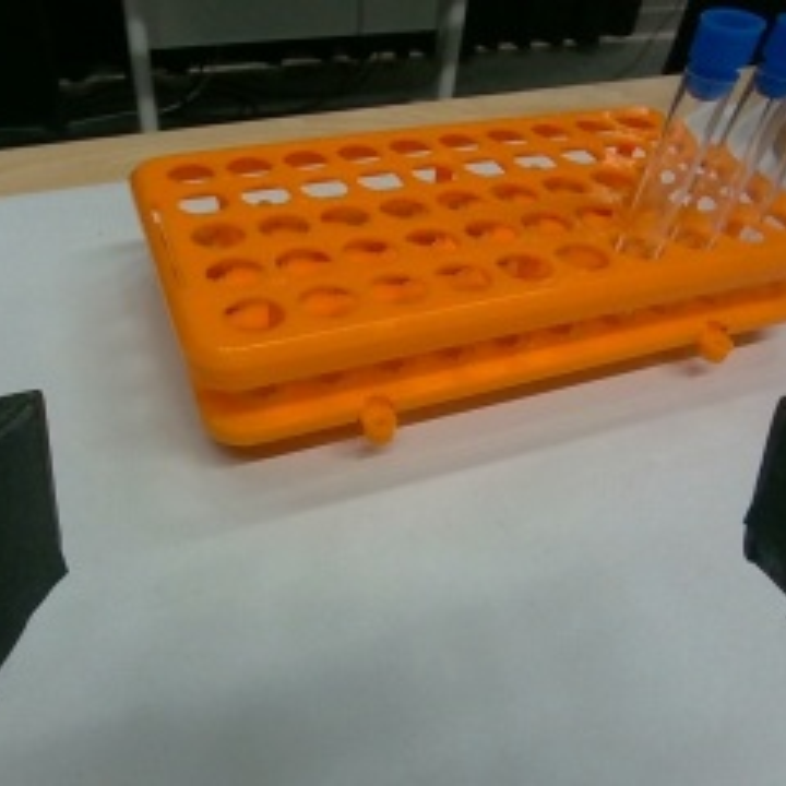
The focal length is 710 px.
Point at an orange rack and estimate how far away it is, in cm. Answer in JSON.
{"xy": [394, 273], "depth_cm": 22.5}
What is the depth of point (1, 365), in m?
0.256
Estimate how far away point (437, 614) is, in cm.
19.3
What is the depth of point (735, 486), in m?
0.231
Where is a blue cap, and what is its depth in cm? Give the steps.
Pixel: (722, 50)
Edges: (691, 39), (747, 64)
Apparent size = √((747 − 691)² + (64 − 39)²) = 61 px
Physical size ≈ 1.6 cm
Depth = focal length × physical size ÷ apparent size = 710 × 1.6 ÷ 61 = 18.6 cm
